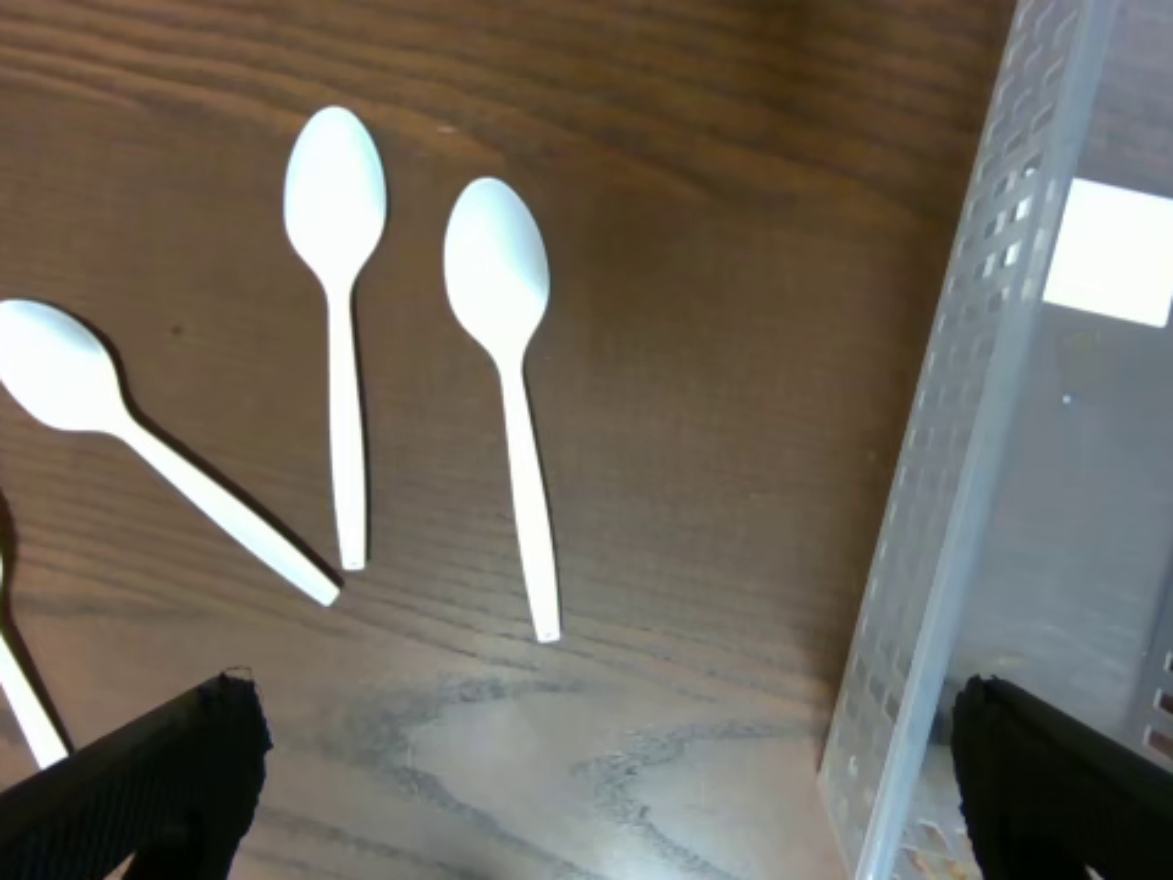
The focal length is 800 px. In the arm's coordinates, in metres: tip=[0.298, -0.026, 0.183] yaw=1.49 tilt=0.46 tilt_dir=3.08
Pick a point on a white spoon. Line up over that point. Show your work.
White spoon: pixel (336, 191)
Spot straight below the gripper: (603, 535)
Error right in the picture ≈ -0.097 m
Error up in the picture ≈ 0.124 m
Picture right, in the arm's axes = (cos(yaw), sin(yaw)) = (cos(1.49), sin(1.49)) = (0.081, 0.997)
Picture up, in the arm's axes = (-sin(yaw), cos(yaw)) = (-0.997, 0.081)
Move = error right × picture right + error up × picture up = -0.097 × (0.081, 0.997) + 0.124 × (-0.997, 0.081) = (-0.131, -0.087) m
Target = tip + move = (0.298, -0.026) + (-0.131, -0.087) = (0.167, -0.113) m
Length of the move = √((-0.131)² + (-0.087)²) = 0.157 m
Lined up before moving (within 0.02 m)? 0.157 ≥ 0.02, so no
